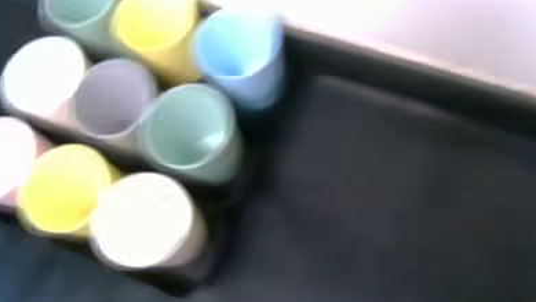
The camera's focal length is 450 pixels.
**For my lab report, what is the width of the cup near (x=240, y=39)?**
Approx. 70 mm

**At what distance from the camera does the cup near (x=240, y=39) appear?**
Approx. 378 mm

